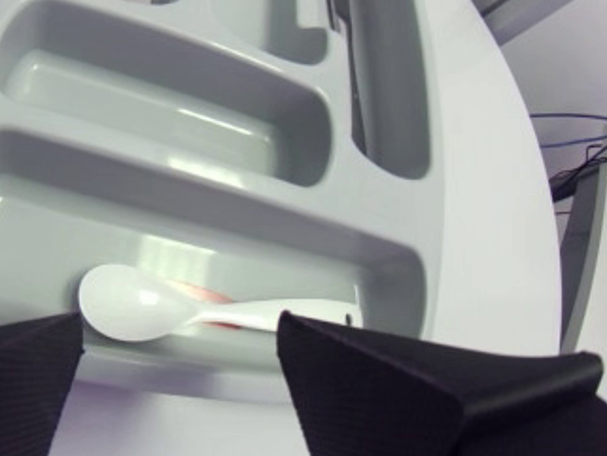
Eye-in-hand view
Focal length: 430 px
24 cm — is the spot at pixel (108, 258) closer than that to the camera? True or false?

true

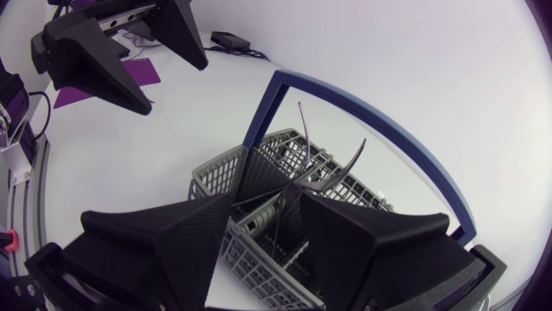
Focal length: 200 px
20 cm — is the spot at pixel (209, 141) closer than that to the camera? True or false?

false

